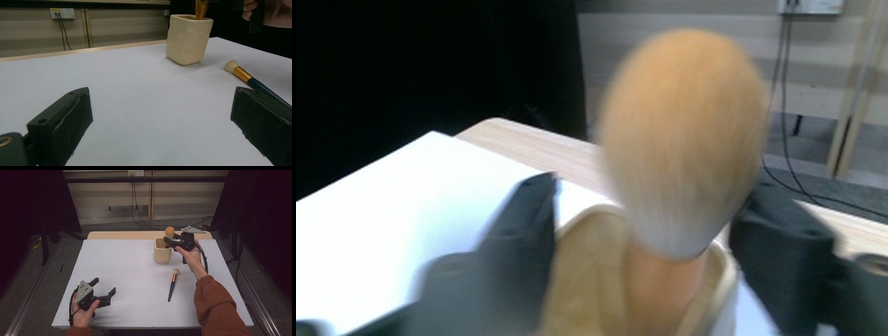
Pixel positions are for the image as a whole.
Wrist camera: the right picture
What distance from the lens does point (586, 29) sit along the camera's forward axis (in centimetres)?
159.0

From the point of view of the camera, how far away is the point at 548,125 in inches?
60.03

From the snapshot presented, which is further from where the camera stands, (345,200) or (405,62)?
(405,62)

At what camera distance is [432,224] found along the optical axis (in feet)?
1.183

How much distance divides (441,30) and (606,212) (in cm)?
134.9

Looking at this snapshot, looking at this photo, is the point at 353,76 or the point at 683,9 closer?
the point at 353,76

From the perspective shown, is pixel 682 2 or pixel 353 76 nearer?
pixel 353 76

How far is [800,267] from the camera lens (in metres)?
0.075

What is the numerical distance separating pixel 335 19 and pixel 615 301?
124.5cm

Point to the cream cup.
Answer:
(592, 271)

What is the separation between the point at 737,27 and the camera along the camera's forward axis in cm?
121.8

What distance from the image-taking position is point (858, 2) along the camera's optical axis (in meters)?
0.994

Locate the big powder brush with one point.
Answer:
[681, 145]

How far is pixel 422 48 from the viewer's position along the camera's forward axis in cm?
127.1

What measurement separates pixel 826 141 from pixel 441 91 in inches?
60.60

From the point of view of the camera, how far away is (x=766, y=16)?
114.9cm

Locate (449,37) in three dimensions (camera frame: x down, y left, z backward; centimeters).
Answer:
(-46.4, 50.7, -133.7)

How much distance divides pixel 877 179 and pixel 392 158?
1.492 m

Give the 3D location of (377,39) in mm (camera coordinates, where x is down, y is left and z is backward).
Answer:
(-396, 661, -1163)
